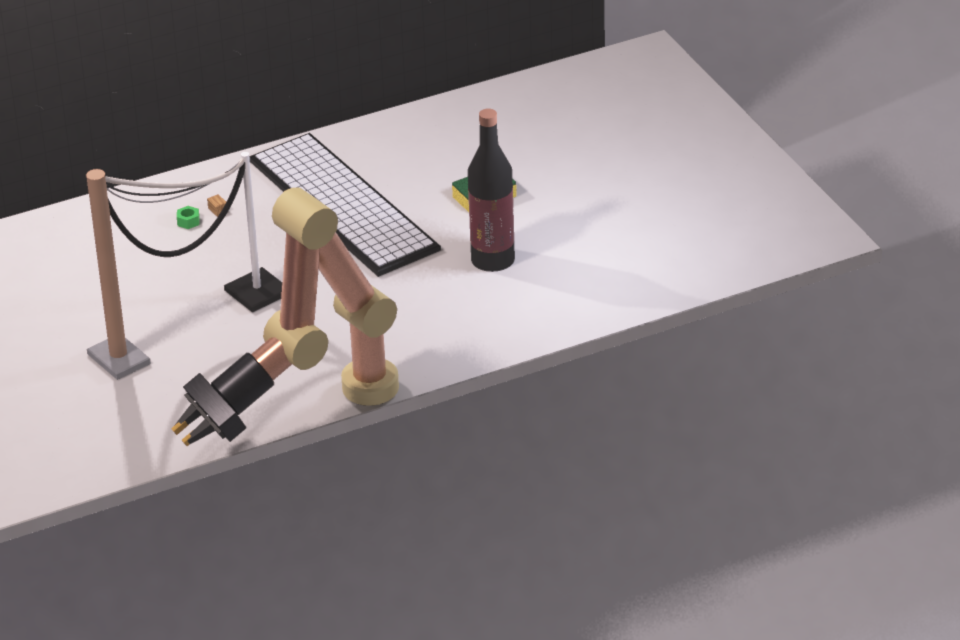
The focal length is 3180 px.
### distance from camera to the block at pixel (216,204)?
5.60 meters.

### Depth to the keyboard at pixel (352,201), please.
5.61 meters.

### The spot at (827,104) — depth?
6.97 meters.

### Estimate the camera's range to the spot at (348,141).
5.79 meters.

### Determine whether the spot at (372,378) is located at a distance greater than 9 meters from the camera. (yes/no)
No.

